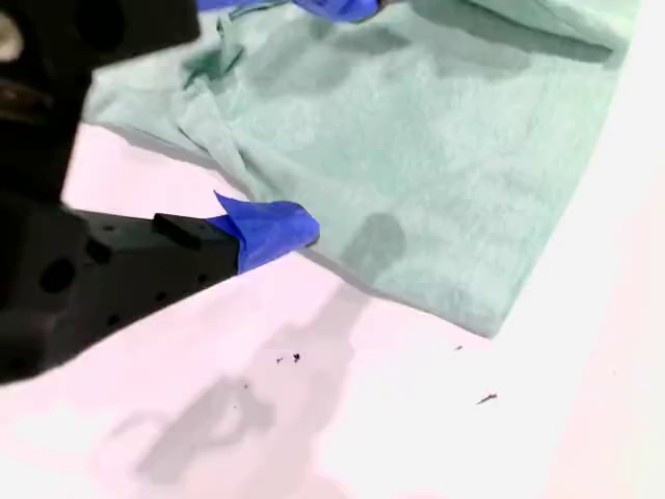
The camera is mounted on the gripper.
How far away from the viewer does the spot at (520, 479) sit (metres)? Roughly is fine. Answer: approx. 0.11 m
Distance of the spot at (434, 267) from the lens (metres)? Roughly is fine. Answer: approx. 0.13 m
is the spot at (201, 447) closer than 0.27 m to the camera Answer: yes
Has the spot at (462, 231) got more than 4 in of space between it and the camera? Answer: yes
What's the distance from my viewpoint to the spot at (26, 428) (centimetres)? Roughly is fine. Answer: approx. 17 cm
